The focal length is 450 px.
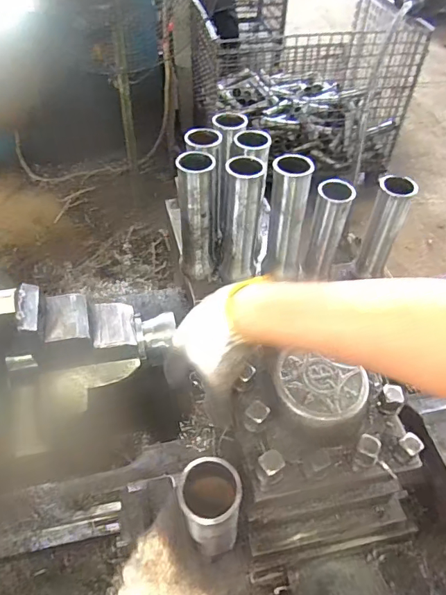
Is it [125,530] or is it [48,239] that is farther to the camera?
[48,239]

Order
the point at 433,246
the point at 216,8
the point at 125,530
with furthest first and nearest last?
the point at 216,8 → the point at 433,246 → the point at 125,530

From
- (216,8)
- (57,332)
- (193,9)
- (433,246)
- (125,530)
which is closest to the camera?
(57,332)

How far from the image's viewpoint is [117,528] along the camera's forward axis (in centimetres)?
53.7

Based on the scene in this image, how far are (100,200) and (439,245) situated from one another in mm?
1641

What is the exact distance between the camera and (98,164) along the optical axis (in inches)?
92.44

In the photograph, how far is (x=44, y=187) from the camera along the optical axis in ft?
7.542

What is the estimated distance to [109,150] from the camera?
2330mm

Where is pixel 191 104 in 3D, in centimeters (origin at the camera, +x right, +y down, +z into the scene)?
(-15.3, -92.6, 211.8)

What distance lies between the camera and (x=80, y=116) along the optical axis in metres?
2.252

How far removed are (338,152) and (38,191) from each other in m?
1.521

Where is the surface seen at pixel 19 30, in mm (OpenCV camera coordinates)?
(-940, -1235, 2020)

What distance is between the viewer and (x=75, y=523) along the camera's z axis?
54.0 centimetres

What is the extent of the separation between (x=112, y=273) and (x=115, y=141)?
2.880ft

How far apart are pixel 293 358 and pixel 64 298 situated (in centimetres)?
25.2

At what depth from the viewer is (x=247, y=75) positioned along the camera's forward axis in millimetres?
2090

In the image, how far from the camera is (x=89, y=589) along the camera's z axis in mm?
561

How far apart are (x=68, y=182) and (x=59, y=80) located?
0.490 metres

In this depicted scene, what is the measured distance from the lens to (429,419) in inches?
19.68

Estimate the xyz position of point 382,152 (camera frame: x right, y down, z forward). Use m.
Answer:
(0.787, -0.716, 2.196)

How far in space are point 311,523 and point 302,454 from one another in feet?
0.370

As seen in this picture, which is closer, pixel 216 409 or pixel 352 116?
pixel 216 409

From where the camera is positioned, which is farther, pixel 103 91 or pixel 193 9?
pixel 103 91
